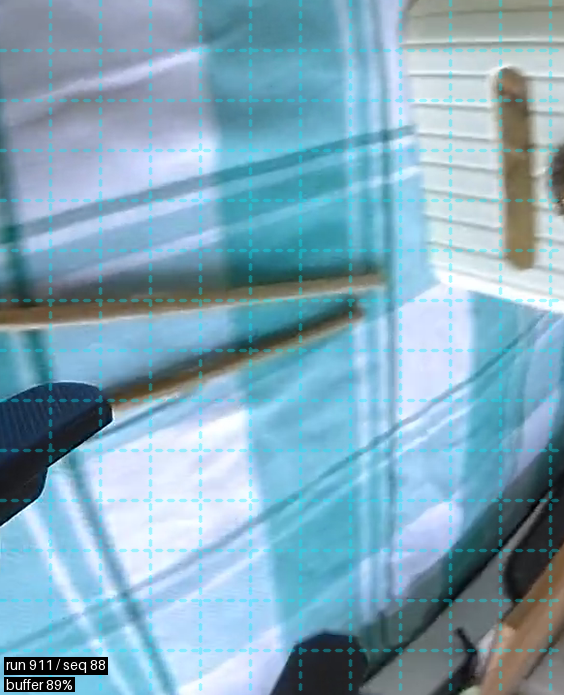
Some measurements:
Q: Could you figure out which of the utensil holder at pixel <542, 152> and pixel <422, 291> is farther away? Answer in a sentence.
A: It's pixel <422, 291>.
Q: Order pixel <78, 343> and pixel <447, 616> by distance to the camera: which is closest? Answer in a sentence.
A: The closer one is pixel <78, 343>.
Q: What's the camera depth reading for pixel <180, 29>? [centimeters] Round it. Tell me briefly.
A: 18 cm or so.
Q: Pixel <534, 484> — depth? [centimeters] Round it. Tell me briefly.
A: 58 cm from the camera.
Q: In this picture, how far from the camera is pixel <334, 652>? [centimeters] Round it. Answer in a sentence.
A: The camera is 14 cm from pixel <334, 652>.
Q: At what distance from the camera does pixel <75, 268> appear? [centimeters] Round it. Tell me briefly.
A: 18 cm from the camera.
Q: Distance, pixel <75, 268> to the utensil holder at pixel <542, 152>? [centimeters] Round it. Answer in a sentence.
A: They're about 19 cm apart.
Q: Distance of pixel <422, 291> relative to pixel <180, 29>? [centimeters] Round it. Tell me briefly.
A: 20 cm or so.
